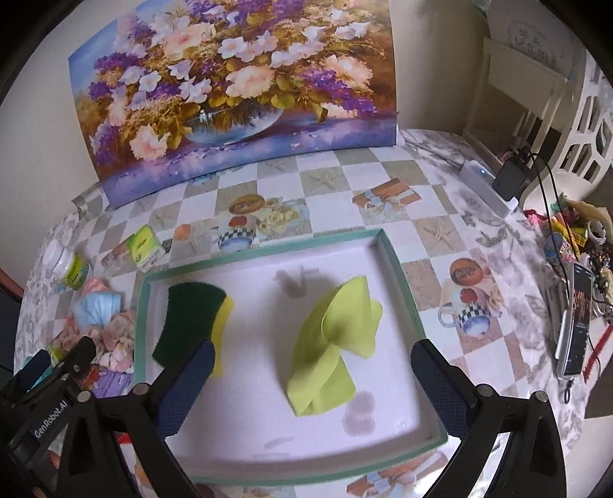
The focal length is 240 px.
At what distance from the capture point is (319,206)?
308 millimetres

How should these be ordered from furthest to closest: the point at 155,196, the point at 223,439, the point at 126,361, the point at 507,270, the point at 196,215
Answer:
the point at 155,196, the point at 196,215, the point at 507,270, the point at 126,361, the point at 223,439

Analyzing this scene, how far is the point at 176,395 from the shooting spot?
0.220ft

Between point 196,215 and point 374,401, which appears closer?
point 374,401

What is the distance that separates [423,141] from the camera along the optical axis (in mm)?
390

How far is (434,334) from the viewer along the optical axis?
0.22 m

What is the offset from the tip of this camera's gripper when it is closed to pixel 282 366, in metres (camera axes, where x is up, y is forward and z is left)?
(-0.057, 0.084, 0.029)

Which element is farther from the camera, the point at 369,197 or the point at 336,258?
the point at 369,197

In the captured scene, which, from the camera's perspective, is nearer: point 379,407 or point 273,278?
point 379,407

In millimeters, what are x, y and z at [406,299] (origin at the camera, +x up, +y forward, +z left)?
(-29, 218, -95)

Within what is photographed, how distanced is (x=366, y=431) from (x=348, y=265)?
17.6 cm

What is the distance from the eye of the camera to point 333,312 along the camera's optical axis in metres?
0.17

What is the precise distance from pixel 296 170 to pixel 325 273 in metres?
0.19

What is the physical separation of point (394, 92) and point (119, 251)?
54.6 cm

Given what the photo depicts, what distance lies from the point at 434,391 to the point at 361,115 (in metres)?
0.40

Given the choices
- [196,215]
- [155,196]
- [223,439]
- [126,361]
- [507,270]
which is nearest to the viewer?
[223,439]

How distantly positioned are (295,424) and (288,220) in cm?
23.9

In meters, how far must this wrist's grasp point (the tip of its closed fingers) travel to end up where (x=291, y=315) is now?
0.11

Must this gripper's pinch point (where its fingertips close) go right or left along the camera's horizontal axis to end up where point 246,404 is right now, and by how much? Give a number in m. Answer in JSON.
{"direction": "left", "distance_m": 0.063}

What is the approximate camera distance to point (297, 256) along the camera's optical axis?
26.6cm

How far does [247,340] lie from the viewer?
22.7 centimetres

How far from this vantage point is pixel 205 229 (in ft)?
1.00

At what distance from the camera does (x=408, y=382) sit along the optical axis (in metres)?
0.20

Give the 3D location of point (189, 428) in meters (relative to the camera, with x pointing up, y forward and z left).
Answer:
(-0.166, 0.181, 0.126)

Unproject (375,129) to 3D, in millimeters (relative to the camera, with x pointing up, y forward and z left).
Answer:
(247, 351, -115)

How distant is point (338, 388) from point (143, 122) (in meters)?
0.49

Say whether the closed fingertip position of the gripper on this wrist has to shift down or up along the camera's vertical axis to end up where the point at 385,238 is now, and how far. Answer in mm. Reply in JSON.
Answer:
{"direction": "up", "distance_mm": 71}
